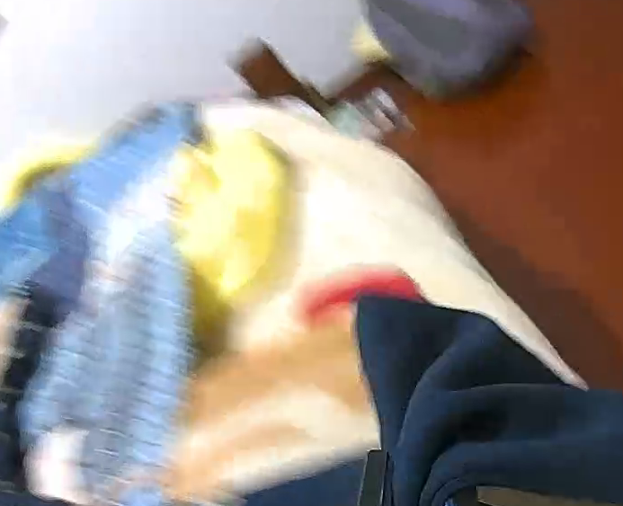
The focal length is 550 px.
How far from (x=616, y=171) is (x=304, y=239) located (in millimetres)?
756

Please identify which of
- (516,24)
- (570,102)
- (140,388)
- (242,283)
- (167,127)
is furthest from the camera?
(516,24)

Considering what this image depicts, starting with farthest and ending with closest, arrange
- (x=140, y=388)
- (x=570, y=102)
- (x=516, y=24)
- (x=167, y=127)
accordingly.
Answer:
(x=516, y=24) → (x=570, y=102) → (x=167, y=127) → (x=140, y=388)

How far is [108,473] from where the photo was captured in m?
0.269

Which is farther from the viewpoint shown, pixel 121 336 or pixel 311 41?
pixel 311 41

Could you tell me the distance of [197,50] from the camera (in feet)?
4.601

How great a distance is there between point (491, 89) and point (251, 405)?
1.188m

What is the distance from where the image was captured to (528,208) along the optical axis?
0.968 metres

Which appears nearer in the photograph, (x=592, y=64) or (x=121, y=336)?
(x=121, y=336)

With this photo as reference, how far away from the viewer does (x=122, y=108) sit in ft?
4.684

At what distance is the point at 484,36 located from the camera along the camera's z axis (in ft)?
3.972

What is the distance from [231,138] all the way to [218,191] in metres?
0.078

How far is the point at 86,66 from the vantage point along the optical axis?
1330mm

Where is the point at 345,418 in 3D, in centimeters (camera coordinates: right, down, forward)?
(1.4, 7.1, 23.0)

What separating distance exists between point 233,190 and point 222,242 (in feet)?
0.193

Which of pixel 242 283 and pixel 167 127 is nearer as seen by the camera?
pixel 242 283

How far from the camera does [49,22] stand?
123.4cm

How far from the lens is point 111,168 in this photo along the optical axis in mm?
658

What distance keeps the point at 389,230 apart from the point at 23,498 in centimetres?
32.4

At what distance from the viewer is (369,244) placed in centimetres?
40.0

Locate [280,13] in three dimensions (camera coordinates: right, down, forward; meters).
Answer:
(-0.105, -0.648, 1.403)

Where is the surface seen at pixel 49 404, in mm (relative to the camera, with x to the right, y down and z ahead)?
(-202, 106, 373)

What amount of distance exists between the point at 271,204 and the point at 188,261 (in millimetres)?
76
